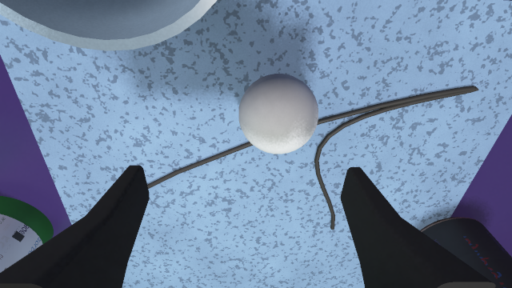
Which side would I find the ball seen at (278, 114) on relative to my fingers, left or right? right
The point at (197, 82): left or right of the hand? left
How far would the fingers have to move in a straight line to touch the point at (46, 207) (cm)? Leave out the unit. 19.1
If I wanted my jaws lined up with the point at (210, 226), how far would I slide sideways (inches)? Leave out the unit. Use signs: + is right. -1.2
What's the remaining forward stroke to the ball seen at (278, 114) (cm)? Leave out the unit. 4.0
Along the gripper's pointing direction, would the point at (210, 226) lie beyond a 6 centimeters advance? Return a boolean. True
